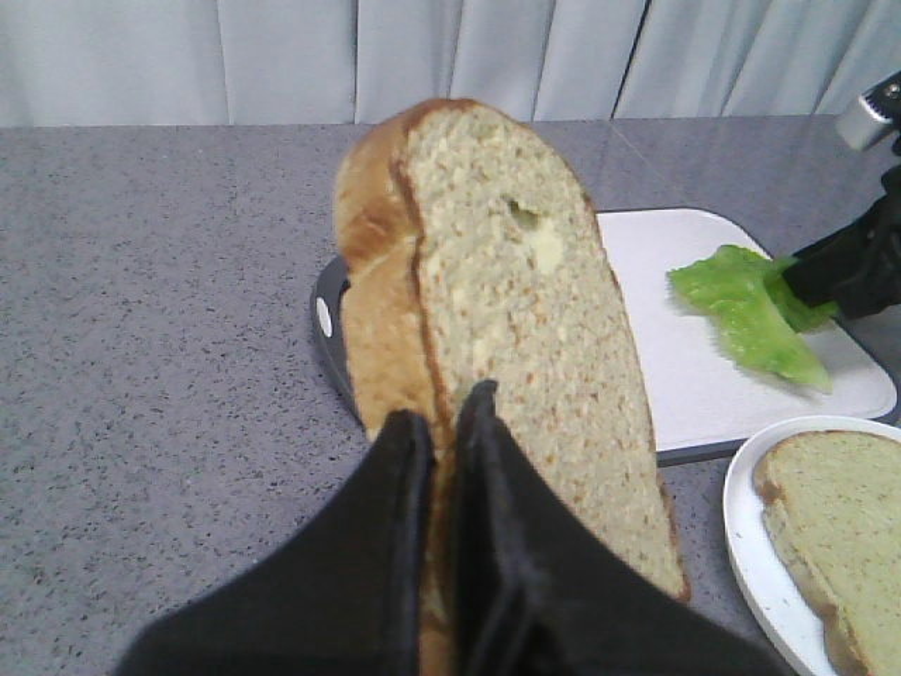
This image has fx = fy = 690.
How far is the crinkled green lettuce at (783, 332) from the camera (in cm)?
45.9
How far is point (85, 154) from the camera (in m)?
0.571
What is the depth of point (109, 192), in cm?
53.4
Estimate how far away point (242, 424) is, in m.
0.374
